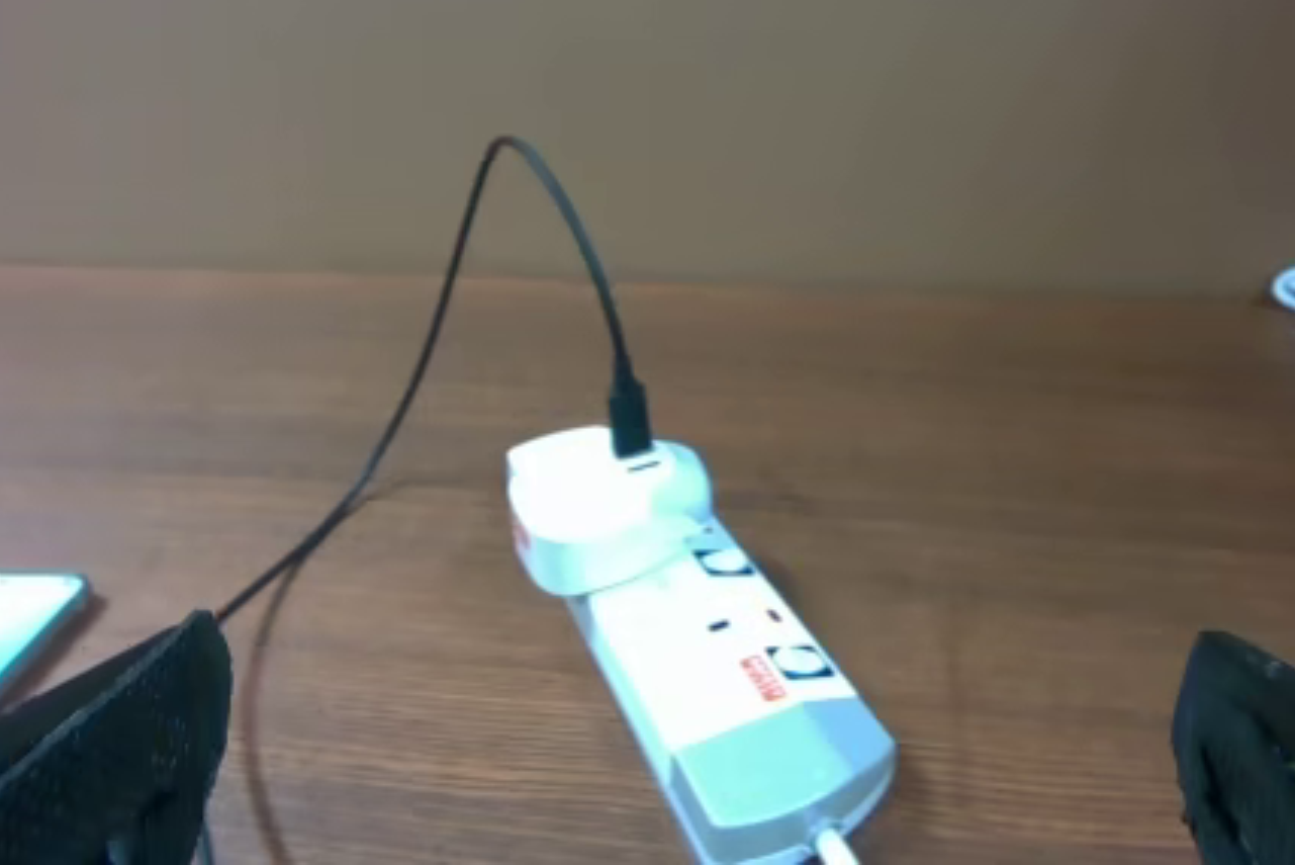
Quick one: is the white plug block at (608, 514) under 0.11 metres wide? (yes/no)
yes
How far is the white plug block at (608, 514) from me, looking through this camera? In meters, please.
0.336 metres
